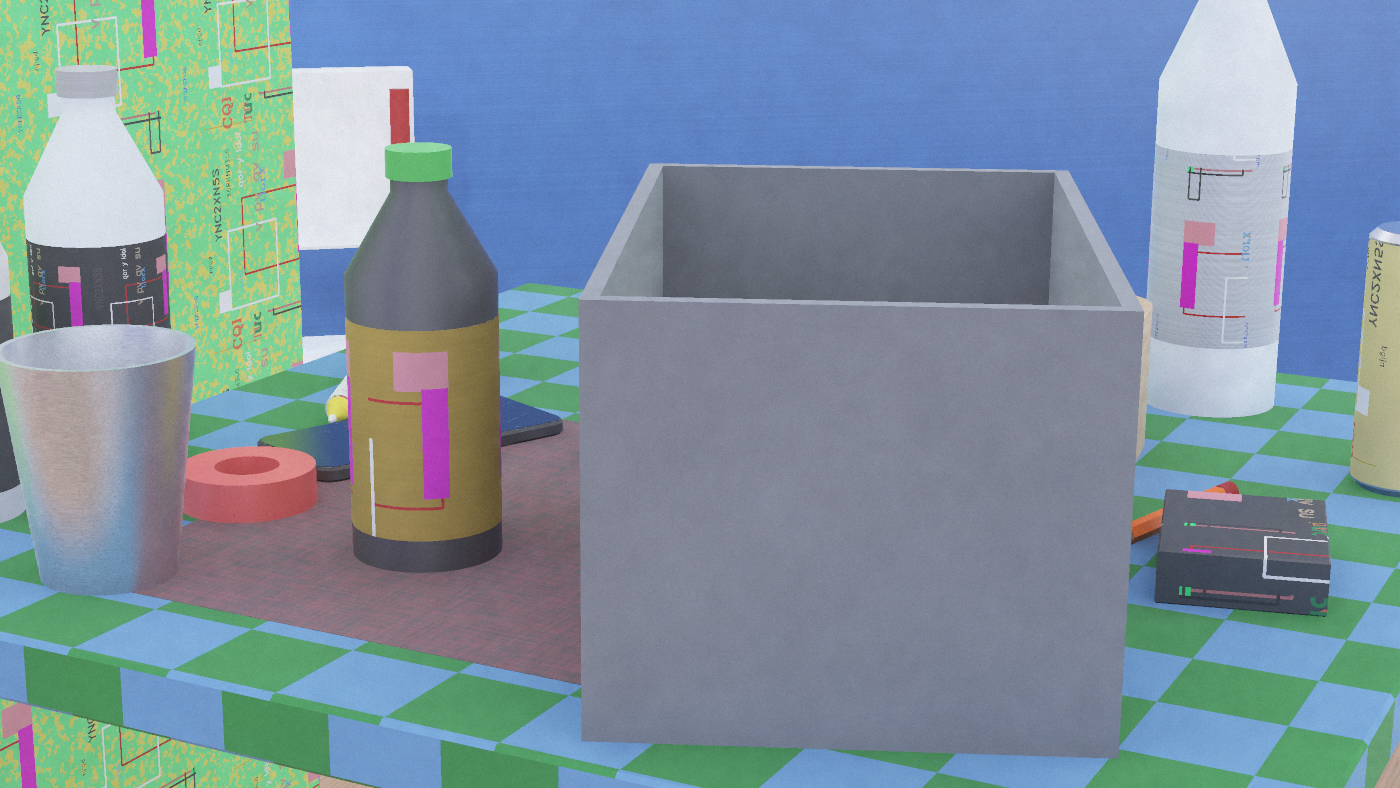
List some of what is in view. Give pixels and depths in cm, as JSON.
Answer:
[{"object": "bottle", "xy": [423, 377], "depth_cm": 103.0}]

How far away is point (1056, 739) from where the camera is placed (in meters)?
0.859

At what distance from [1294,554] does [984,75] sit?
2.956 metres

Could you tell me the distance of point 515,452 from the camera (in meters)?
1.240

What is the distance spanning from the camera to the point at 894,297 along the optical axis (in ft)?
3.672

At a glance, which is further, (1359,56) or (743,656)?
(1359,56)

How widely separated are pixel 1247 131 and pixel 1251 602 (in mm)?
359

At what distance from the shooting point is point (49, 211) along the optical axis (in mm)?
1140

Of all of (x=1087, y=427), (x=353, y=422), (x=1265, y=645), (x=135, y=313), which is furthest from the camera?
(x=135, y=313)

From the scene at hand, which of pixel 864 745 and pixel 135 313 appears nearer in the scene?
pixel 864 745

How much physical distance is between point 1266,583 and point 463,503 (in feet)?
1.173

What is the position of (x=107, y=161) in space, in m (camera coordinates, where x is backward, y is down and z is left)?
(-1.144, -0.115, 0.292)

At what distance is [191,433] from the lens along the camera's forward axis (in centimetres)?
127.2

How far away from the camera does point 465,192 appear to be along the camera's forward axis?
3734 mm

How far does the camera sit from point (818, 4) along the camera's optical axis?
3795mm

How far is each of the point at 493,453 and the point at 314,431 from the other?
0.712ft

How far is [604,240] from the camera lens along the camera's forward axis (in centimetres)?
381.0

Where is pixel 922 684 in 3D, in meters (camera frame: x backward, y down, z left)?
(-0.857, 0.107, -0.082)
